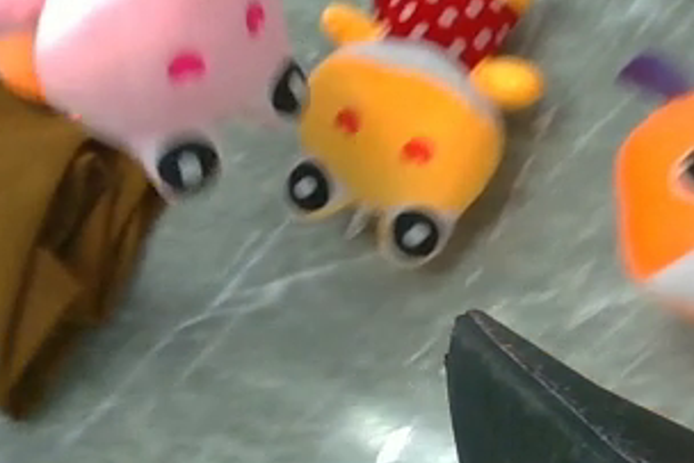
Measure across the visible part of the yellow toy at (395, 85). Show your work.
Real span ≈ 11.1 cm
Edges: (317, 68), (509, 111)
Apparent span = √((509 - 317)² + (111 - 68)²) = 197 px
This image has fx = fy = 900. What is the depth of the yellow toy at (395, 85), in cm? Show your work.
Depth = focal length · real span / apparent span = 900 · 11.1 / 197 = 50.7 cm
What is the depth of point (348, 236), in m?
0.547
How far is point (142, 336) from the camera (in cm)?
57.9
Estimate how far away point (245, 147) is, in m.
0.619
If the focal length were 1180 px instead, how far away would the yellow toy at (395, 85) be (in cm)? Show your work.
Depth = focal length · real span / apparent span = 1180 · 11.1 / 197 = 66.5 cm
